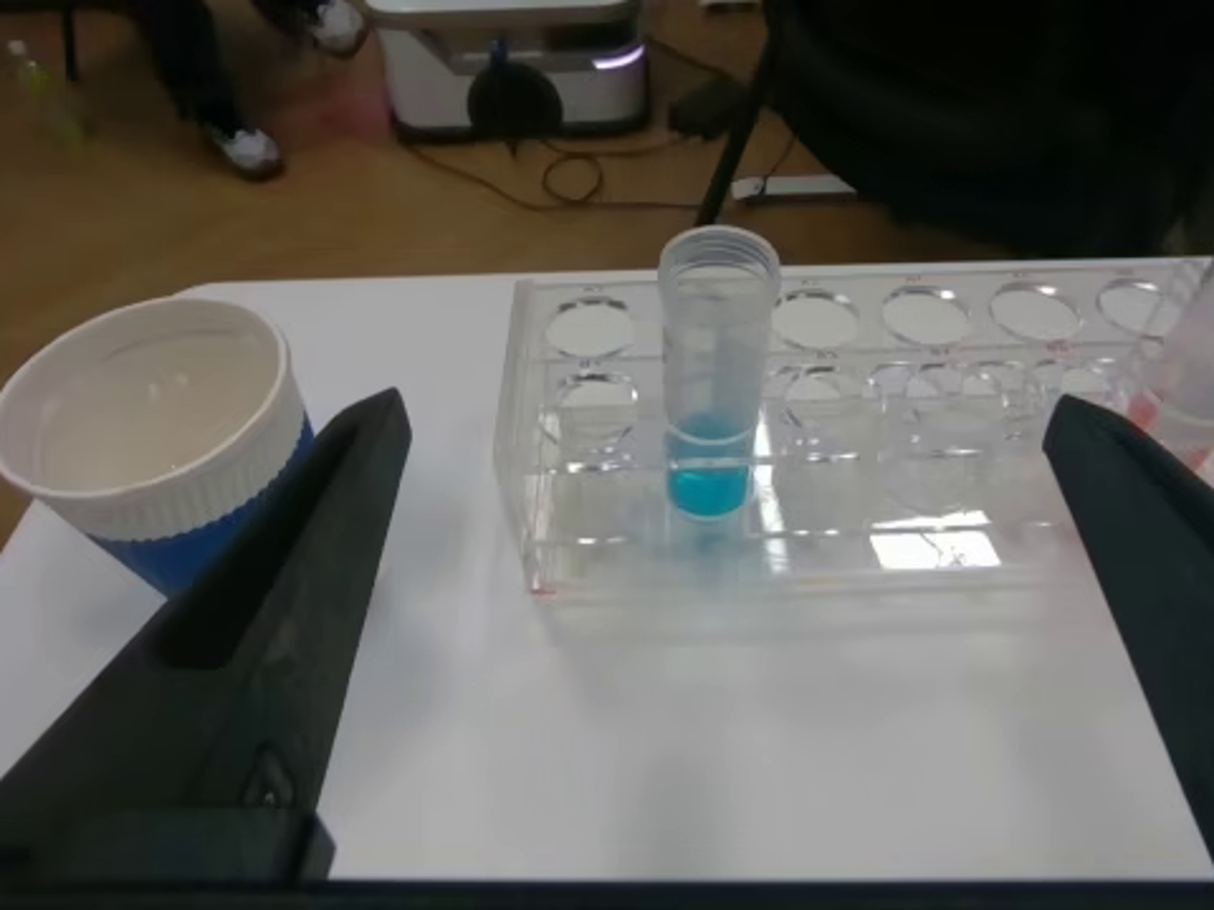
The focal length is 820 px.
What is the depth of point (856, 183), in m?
1.010
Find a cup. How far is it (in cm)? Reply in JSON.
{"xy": [147, 420], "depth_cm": 24.3}
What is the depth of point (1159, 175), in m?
0.834
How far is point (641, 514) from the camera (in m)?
0.280
